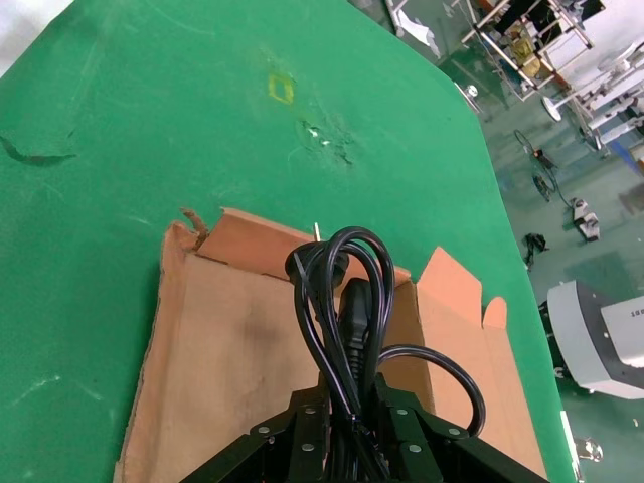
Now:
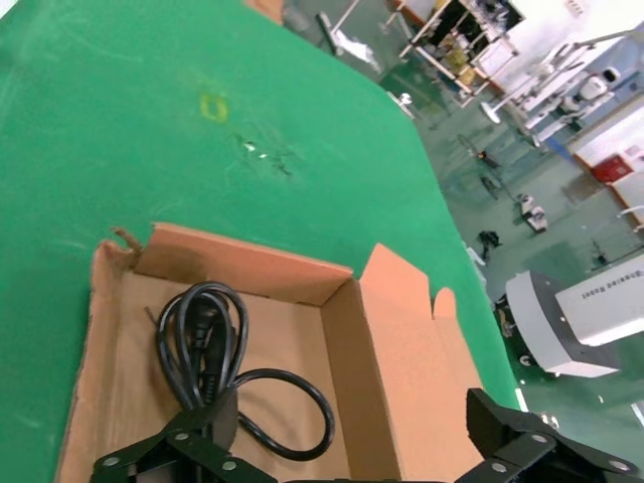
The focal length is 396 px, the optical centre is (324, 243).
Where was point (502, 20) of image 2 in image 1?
[579, 9]
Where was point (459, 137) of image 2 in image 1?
[515, 132]
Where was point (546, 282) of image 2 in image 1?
[592, 294]
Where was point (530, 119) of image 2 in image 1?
[595, 118]
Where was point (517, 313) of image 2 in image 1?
[556, 323]
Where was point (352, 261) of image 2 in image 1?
[409, 262]
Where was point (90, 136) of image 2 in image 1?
[162, 111]
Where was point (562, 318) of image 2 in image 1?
[606, 334]
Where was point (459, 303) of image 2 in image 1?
[509, 313]
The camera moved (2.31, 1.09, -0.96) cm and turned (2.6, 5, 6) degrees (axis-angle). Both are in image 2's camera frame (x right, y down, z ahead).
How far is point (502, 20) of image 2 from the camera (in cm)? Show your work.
In image 1: (579, 9)
Lens distortion: small
With the camera's turn undone = (579, 9) rotated by (-2.6, -5, -6) degrees = (504, 21)
Parallax in x = 504 - 502 = 2 px, too small to triangulate
Estimated depth ~ 394.0 cm
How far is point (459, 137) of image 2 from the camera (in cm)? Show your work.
In image 1: (515, 132)
Lens distortion: small
With the camera's turn undone = (515, 132) rotated by (-2.6, -5, -6) degrees = (461, 138)
Parallax in x = 461 - 459 = 2 px, too small to triangulate
Estimated depth ~ 373.7 cm
